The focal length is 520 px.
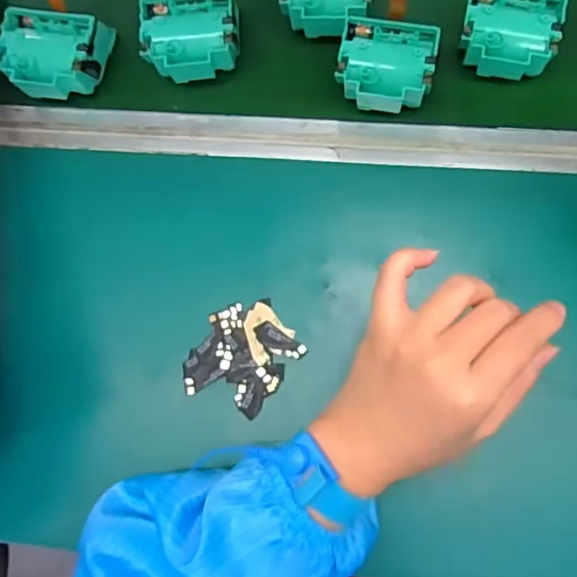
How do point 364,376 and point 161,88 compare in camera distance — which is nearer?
point 364,376

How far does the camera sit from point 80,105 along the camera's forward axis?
0.46 metres

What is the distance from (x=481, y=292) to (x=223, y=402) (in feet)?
0.67

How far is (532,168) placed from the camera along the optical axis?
0.40 meters

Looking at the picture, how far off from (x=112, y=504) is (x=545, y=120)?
1.397 feet

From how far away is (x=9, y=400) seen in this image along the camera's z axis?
1.398ft

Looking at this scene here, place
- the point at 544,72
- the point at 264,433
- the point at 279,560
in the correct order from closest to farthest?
1. the point at 279,560
2. the point at 264,433
3. the point at 544,72

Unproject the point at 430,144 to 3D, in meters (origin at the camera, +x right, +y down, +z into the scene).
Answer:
(0.113, -0.115, 0.410)

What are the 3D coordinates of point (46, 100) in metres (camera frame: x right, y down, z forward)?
(-0.203, -0.159, 0.457)

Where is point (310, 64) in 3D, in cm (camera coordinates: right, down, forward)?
(2.0, -18.9, 44.2)

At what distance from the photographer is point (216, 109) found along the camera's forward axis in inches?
17.55

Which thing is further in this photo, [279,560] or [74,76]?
[74,76]

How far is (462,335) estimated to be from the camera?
0.867ft

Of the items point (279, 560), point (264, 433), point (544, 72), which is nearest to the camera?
point (279, 560)

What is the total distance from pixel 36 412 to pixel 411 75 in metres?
0.40

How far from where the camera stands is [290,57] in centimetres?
44.6

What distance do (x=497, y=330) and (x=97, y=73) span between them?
38.0 cm

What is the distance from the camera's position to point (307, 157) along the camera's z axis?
419 mm

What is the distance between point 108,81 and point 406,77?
257 mm

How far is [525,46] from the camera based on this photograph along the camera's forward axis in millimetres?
387

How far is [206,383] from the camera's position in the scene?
1.276 ft

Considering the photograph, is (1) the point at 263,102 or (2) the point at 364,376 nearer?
(2) the point at 364,376

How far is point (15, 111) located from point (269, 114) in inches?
8.58
